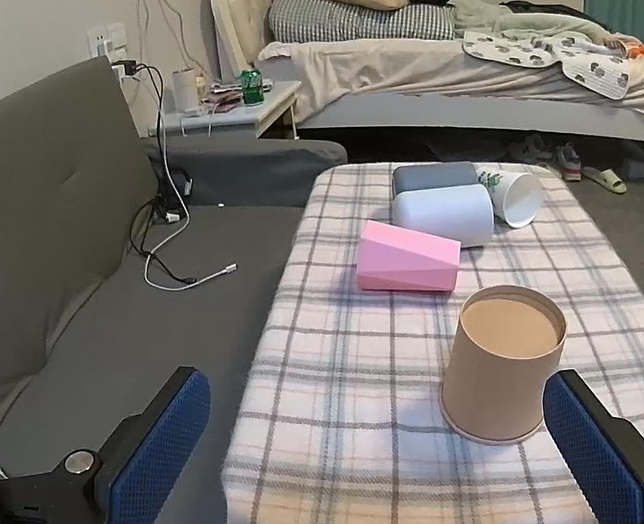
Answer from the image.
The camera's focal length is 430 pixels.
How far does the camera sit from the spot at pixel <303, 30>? 168.3 centimeters.
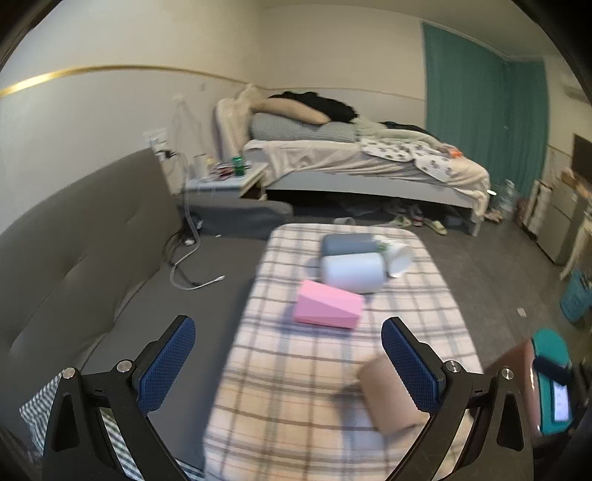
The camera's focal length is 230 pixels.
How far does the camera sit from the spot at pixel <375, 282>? 36.4 centimeters.
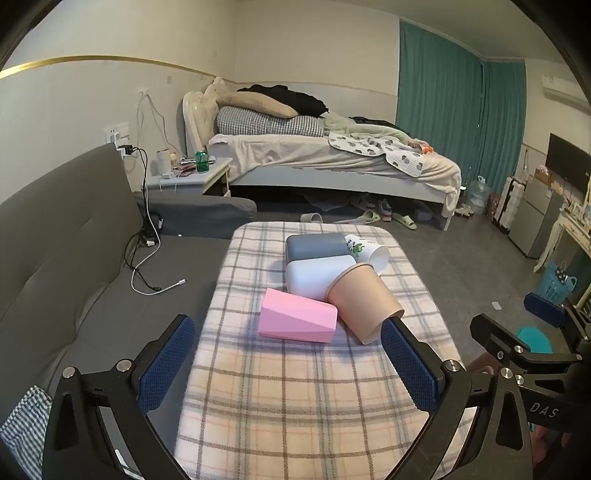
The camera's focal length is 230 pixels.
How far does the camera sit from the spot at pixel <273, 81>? 230.3 centimeters.
